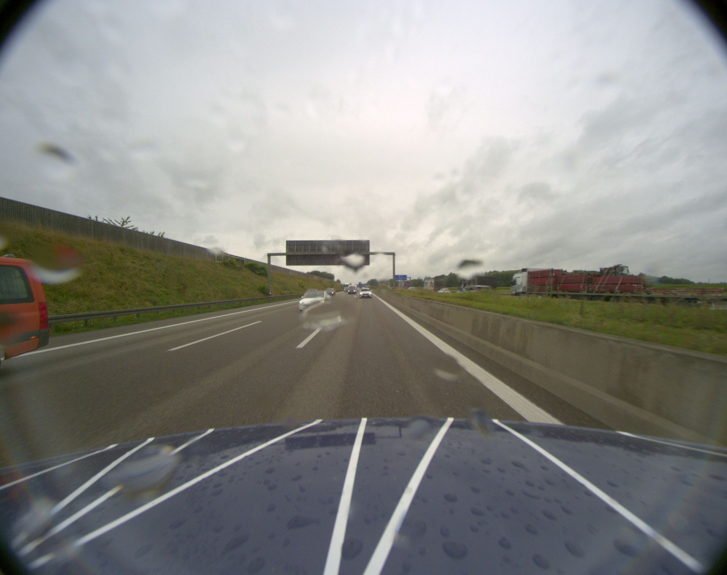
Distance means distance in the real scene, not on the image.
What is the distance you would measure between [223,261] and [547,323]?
149ft

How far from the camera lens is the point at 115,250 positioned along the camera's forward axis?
23.6 m

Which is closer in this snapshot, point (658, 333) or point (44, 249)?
point (658, 333)

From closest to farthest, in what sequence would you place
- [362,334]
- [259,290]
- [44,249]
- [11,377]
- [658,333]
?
[658,333] < [11,377] < [362,334] < [44,249] < [259,290]

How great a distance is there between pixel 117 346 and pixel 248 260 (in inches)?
1969

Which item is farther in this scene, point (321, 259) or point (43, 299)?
point (321, 259)

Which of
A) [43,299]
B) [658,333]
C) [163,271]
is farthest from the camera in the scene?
[163,271]

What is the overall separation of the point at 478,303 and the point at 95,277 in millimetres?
25183

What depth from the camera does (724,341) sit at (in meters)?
3.15

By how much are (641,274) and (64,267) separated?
3920 centimetres

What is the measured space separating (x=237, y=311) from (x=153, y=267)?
12.6m

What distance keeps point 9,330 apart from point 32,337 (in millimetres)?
416

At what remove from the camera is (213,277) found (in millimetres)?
33911

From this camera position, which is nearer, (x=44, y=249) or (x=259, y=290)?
(x=44, y=249)

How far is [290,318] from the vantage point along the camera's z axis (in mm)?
14657

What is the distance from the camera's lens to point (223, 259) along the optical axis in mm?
44790

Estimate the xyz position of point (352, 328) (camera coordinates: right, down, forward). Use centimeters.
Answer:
(-48, 154, 1027)

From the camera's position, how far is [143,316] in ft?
49.4

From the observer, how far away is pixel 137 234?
28033 millimetres

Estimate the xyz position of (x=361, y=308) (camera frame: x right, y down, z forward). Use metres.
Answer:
(-0.28, 1.41, 20.06)

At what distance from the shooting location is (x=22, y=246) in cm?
1589

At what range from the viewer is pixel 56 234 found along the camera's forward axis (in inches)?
765

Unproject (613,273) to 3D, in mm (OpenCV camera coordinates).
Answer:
(17616, -1193, 18097)
